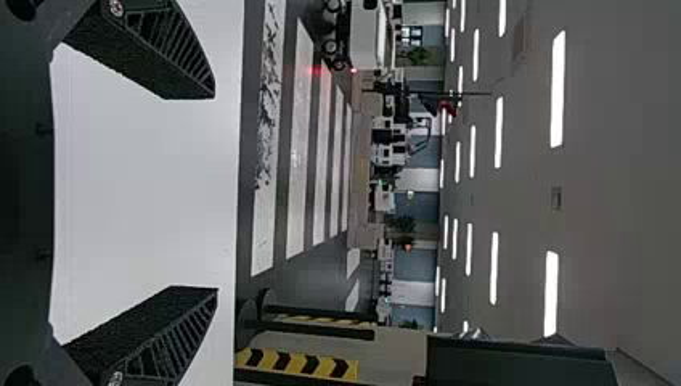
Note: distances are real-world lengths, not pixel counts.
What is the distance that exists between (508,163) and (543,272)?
2131mm

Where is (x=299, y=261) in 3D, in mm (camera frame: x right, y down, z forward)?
(-479, 721, 3608)

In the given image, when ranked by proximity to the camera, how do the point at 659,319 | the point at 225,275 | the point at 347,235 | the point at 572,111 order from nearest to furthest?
the point at 225,275 < the point at 659,319 < the point at 572,111 < the point at 347,235

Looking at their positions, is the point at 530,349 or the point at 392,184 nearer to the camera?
the point at 530,349

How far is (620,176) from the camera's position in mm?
2711

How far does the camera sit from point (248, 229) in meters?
2.394

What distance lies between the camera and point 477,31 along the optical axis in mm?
8274

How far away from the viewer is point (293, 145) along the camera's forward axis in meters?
3.259

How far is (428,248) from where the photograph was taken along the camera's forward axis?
12.236 m

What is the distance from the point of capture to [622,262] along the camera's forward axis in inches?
104.04

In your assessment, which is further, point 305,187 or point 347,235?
point 347,235

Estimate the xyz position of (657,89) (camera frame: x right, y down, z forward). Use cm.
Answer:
(212.9, -69.8, 236.6)

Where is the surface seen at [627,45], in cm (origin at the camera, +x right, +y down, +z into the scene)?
(220.9, -114.4, 271.9)

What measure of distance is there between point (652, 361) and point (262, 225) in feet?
9.206

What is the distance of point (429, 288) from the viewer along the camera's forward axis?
12193mm

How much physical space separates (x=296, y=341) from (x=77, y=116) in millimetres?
2521

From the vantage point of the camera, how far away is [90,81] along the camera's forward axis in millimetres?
326

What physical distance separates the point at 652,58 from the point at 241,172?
115.78 inches

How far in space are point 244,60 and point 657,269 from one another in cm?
302.7

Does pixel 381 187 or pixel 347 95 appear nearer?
pixel 347 95

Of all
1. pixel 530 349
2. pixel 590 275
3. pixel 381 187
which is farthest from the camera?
pixel 381 187

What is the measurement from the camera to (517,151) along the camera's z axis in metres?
5.167

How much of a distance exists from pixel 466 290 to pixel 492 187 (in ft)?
9.738
